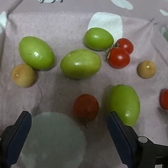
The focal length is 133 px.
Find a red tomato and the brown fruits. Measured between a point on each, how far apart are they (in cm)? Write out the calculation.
Red tomato: pixel (85, 106), depth ≈ 12.1 cm
Brown fruits: pixel (23, 75), depth ≈ 13.5 cm
Offset in the image plane ≈ 7.0 cm
Depth offset = 13.5 - 12.1 = 1.4 cm
Total distance = sqrt(offset in the image plane^2 + depth offset^2) = sqrt(7.0^2 + 1.4^2) = 7.1 cm
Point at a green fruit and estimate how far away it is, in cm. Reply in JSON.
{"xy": [123, 103], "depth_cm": 11.7}
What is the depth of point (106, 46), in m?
0.18
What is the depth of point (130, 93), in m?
0.12
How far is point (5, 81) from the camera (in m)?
0.14
